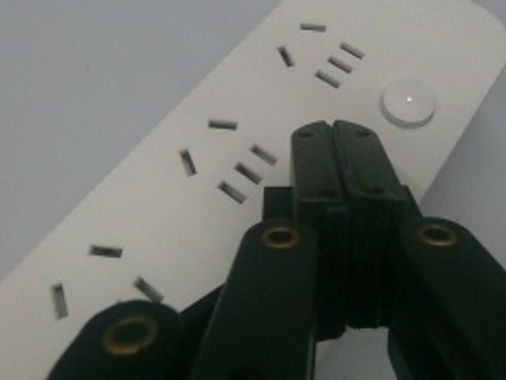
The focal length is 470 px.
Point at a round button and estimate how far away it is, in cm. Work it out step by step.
Position in the image: (408, 101)
Edge pixels: (382, 104), (434, 104)
Span in the image = 434 − 382 = 52 px
Actual span ≈ 1.4 cm
Distance = focal length × actual span ÷ span in the image = 470 × 1.4 ÷ 52 = 12.7 cm
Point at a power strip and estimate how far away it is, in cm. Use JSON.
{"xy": [376, 52], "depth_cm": 13.6}
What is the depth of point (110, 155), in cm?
15.4
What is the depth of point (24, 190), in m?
0.148
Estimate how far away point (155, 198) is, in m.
0.114
